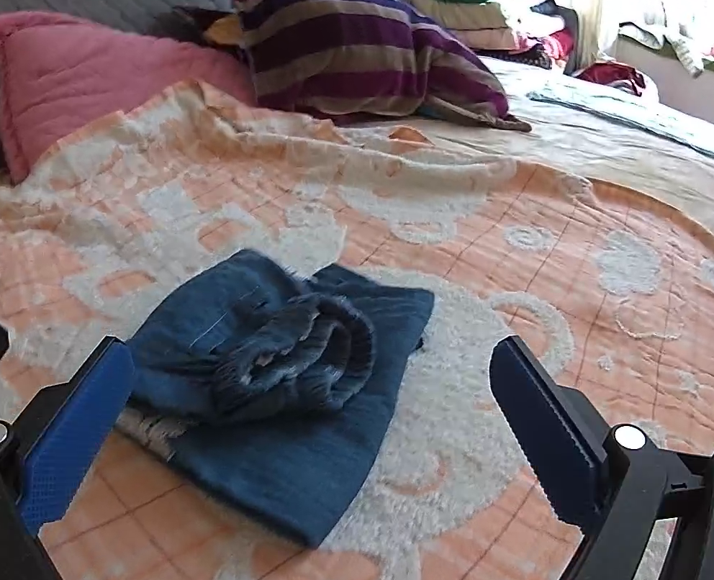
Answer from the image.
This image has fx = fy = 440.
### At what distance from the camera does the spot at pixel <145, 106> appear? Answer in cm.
57.7 centimeters

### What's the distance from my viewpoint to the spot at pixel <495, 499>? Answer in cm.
25.3 centimeters

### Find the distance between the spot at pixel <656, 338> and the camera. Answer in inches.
14.6 inches

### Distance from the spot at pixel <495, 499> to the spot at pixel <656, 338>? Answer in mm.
254 millimeters

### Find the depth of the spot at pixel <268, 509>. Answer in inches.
8.3 inches

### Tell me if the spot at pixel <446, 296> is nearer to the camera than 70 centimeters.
Yes

